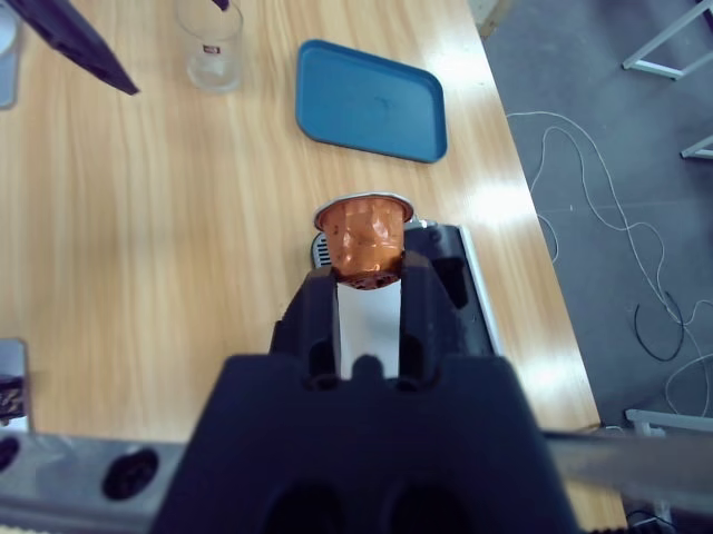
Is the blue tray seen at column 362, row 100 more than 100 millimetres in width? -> yes
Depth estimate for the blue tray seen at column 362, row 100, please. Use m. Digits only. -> 0.502
